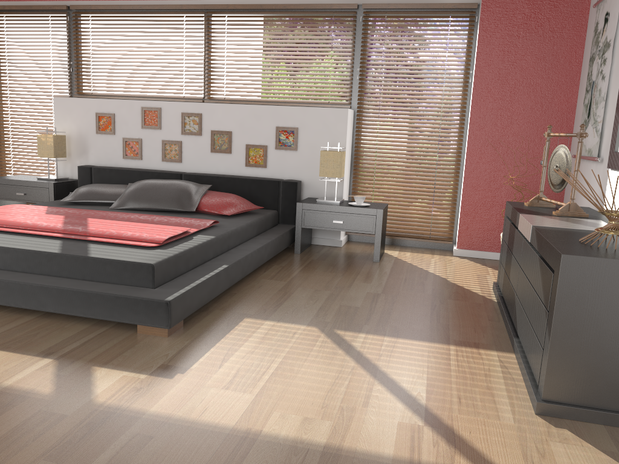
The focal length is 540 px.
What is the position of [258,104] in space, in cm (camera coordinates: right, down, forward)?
(-48, -119, 499)

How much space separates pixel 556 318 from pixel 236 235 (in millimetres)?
2257

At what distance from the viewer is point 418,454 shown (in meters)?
1.69

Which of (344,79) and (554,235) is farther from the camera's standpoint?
(344,79)

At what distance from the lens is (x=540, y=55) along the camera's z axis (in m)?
4.23

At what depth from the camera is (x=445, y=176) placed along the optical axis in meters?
4.72

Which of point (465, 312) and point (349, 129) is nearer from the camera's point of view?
point (465, 312)

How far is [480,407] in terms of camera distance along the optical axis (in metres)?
2.01

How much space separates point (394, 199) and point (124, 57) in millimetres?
2982

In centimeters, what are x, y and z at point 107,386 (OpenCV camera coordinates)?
(-76, 59, 203)

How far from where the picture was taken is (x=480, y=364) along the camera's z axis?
2407mm

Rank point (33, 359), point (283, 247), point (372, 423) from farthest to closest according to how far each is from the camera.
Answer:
point (283, 247) > point (33, 359) > point (372, 423)

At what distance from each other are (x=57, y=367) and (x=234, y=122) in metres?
3.07

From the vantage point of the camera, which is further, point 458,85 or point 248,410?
point 458,85

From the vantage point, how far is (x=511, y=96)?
4.32m

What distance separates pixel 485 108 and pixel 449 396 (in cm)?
297

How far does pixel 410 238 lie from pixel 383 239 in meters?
0.53

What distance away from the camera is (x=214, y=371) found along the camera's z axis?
7.23 feet

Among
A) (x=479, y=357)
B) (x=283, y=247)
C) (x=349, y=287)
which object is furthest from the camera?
(x=283, y=247)

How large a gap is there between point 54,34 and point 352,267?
3928mm

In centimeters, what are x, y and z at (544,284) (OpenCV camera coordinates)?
(93, 21, 213)

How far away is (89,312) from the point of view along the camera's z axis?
2576mm

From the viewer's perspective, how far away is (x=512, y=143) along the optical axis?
4.38 meters
